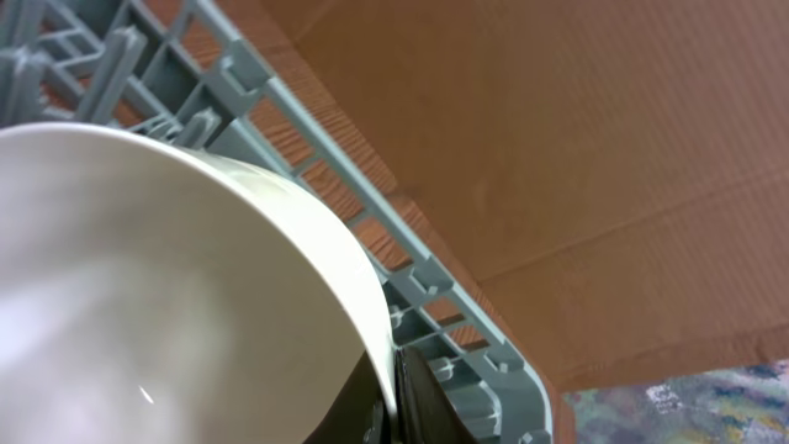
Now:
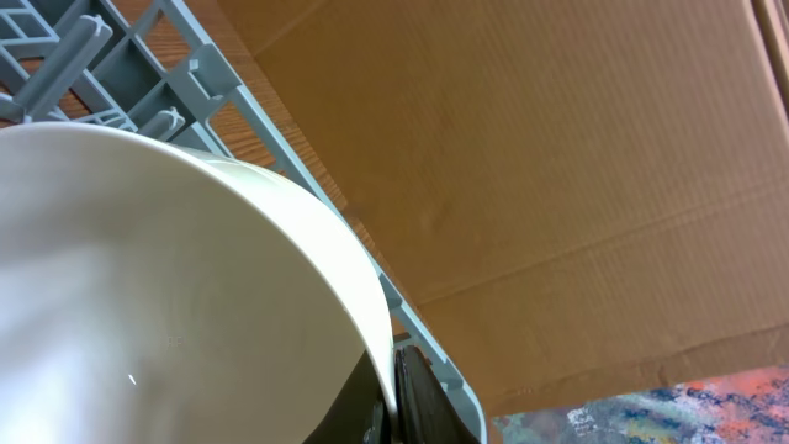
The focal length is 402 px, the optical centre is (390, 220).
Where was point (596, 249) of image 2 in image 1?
[673, 214]
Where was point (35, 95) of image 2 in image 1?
[91, 108]
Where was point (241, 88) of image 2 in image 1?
[273, 79]
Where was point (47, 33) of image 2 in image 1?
[96, 50]
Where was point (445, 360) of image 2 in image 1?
[503, 341]
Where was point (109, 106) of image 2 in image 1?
[156, 112]
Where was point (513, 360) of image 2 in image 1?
[582, 335]
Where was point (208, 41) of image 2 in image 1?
[238, 36]
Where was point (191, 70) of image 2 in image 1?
[225, 68]
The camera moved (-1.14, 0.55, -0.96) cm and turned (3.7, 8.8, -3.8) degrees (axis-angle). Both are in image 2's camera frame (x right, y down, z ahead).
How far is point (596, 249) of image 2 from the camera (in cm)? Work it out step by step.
In image 1: (673, 214)
Lens distortion: small
Corrected for the turn = (673, 214) rotated by (-3.7, -8.8, 3.8) degrees = (589, 255)
Parallax in x = 589 - 596 = -7 px, too small to triangulate
Depth ~ 44.8 cm
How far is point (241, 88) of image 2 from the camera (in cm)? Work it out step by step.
In image 1: (273, 79)
Lens distortion: small
Corrected for the turn = (273, 79) rotated by (-3.7, -8.8, 3.8) degrees = (215, 91)
Parallax in x = 215 - 241 = -26 px
Pixels from centre = 215 - 390 = -175 px
Depth = (focal length * move right - pixels from centre * move ahead) / parallax = (402 * (-1.14) - (-175) * (-0.96)) / (-26) = (-458.28 - 168) / (-26) = -626.28 / (-26) = 24.1 cm
